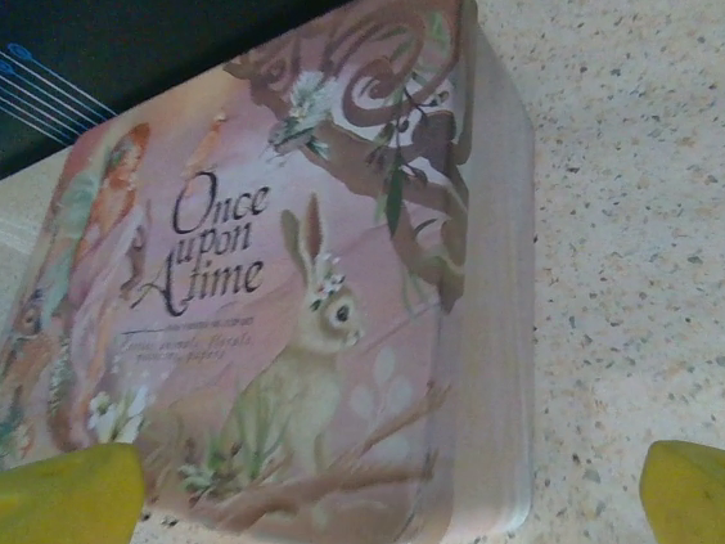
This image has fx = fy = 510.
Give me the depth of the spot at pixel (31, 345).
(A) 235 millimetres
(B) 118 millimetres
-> A
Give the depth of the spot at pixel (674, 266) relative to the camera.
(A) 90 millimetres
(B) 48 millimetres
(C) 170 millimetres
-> C
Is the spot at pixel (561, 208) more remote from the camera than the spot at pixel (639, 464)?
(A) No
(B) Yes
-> B
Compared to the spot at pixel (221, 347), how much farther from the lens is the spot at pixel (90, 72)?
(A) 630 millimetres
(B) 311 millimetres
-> B
